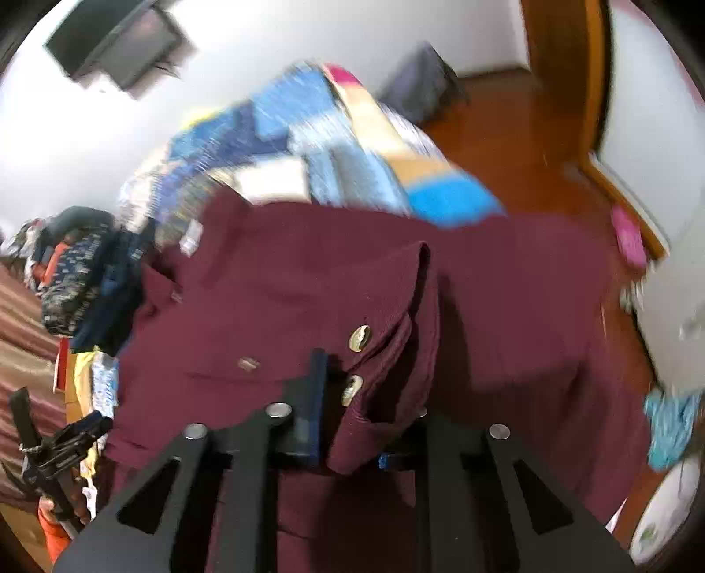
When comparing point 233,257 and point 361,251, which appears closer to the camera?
point 361,251

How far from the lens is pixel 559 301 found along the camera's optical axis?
0.137 meters

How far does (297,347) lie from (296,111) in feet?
1.924

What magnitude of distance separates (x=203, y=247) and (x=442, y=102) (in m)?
1.412

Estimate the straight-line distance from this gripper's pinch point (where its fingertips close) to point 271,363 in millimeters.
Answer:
55

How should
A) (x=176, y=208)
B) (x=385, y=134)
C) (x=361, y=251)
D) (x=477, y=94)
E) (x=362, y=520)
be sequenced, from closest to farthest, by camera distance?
(x=362, y=520) < (x=361, y=251) < (x=176, y=208) < (x=385, y=134) < (x=477, y=94)

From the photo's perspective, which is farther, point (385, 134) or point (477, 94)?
point (477, 94)

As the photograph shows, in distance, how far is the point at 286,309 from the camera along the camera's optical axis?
182 millimetres

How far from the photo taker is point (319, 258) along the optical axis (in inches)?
7.96

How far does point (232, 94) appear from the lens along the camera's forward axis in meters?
1.031

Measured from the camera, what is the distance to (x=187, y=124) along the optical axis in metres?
1.066

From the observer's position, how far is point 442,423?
0.069 m

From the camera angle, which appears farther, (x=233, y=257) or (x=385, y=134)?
(x=385, y=134)

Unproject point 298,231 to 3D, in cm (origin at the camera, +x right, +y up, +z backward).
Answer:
(-3.8, 5.1, -22.2)

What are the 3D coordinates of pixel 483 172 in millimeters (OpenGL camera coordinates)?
(542, 466, -884)

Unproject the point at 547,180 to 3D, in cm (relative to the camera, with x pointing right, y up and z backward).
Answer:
(77.7, 42.3, -75.5)

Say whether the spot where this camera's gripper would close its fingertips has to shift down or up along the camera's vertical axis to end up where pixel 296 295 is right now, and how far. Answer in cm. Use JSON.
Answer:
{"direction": "up", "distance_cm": 3.4}

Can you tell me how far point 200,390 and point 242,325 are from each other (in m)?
0.055

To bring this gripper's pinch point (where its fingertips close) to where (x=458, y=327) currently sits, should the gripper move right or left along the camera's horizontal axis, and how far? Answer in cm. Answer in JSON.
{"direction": "right", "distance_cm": 6.5}

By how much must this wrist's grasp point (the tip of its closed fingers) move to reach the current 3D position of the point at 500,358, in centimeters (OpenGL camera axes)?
(8.6, 0.0, 0.0)

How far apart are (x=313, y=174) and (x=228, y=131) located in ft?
1.510

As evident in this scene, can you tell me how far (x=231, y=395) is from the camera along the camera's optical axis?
5.79 inches

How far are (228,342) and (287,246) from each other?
3.55 inches

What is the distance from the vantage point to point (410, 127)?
1.808 feet

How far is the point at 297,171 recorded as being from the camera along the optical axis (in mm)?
273

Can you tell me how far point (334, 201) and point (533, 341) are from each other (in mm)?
196

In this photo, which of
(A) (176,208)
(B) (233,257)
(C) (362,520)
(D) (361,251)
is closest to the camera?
(C) (362,520)
